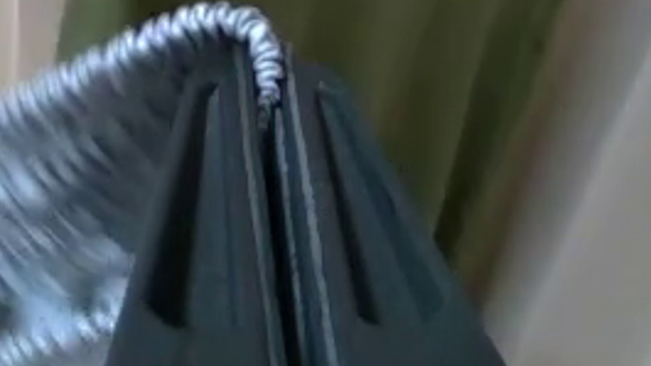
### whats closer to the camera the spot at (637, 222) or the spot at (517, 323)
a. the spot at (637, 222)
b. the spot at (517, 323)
a.

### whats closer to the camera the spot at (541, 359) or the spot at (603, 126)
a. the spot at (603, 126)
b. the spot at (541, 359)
a.

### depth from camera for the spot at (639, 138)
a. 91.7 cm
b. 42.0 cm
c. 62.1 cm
c.

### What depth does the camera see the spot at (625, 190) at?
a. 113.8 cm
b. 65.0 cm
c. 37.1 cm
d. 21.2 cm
b.

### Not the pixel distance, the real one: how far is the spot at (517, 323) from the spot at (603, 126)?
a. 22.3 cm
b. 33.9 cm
a.

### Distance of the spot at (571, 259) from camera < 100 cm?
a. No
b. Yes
b.

